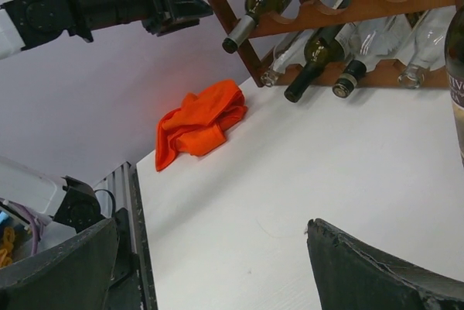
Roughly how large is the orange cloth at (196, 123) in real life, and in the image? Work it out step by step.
Actual size ~ 21.2 cm
Endpoints: (157, 139), (245, 105)
Apparent size = sqrt((245 - 157)**2 + (139 - 105)**2) = 94 px
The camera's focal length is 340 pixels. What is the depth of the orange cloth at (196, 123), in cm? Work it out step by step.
Depth = focal length * actual size / apparent size = 340 * 21.2 / 94 = 76.7 cm
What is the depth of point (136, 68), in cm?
77.8
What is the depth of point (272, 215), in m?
0.468
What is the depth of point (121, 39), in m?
0.739
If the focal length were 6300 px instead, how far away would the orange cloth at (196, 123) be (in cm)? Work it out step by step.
Depth = focal length * actual size / apparent size = 6300 * 21.2 / 94 = 1420.9 cm
